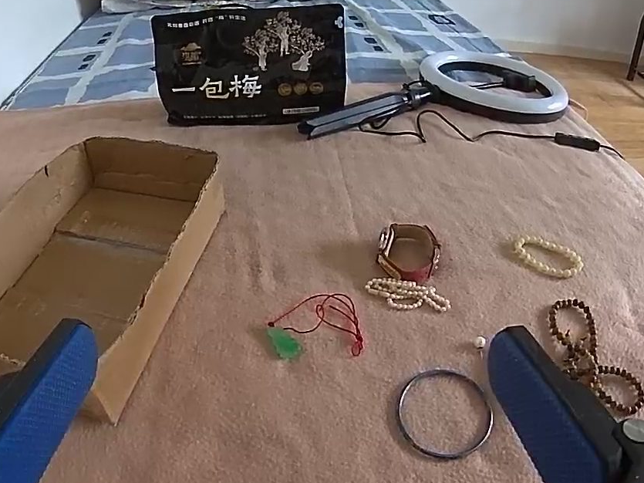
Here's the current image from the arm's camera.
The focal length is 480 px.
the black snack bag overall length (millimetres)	236
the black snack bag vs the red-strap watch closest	red-strap watch
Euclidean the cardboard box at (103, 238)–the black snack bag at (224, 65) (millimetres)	262
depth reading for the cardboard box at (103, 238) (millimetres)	426
